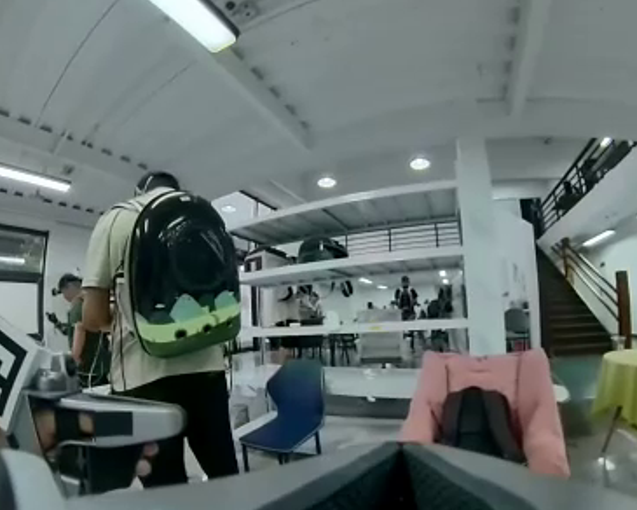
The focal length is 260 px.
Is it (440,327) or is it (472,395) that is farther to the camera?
(440,327)

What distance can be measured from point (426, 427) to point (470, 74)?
7.966 ft

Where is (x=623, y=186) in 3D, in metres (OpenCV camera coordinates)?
(4.085, -1.290, 2.137)

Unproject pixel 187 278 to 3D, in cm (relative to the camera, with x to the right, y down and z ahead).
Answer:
(-32.2, 4.8, 65.9)

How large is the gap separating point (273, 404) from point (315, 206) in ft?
6.471

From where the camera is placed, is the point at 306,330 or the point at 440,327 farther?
the point at 306,330

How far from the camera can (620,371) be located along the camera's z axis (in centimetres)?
71.1

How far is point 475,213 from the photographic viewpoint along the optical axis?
1.742m

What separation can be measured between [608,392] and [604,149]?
443.1 centimetres

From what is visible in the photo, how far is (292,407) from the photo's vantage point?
158.9cm

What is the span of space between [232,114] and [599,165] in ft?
18.098

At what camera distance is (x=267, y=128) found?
259.4 cm

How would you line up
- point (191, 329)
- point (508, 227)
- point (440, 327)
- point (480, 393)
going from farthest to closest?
1. point (508, 227)
2. point (440, 327)
3. point (480, 393)
4. point (191, 329)

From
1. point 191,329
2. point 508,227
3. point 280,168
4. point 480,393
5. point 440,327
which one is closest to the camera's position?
point 191,329

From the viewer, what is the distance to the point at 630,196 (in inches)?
89.18

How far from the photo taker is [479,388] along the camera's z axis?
913mm

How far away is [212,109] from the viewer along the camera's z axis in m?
2.329

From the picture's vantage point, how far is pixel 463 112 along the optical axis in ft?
6.515

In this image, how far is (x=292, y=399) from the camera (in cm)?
159.9

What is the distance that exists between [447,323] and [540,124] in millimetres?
1965

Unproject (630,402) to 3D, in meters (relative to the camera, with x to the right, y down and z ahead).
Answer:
(1.569, 0.713, 0.582)

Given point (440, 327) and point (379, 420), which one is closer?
point (440, 327)

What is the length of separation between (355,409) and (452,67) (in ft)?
9.756
